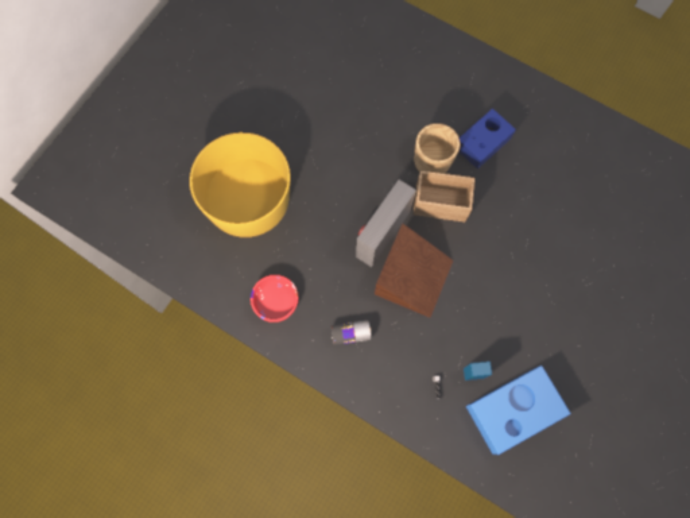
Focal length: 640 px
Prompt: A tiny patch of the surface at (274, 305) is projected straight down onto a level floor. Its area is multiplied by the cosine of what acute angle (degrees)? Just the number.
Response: 0

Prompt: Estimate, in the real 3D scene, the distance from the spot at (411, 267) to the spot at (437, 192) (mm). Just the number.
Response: 134

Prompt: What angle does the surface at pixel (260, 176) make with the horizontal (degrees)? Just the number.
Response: 0

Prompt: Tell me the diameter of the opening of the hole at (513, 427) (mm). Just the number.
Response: 21

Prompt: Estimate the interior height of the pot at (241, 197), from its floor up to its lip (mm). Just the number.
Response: 65

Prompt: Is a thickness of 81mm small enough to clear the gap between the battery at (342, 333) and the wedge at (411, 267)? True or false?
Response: false

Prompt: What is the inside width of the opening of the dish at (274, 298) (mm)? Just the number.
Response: 58

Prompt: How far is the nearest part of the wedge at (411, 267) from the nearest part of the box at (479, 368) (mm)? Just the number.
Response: 79

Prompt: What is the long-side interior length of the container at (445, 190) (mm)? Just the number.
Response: 69

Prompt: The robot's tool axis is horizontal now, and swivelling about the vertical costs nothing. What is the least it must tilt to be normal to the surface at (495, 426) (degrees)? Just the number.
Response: 89

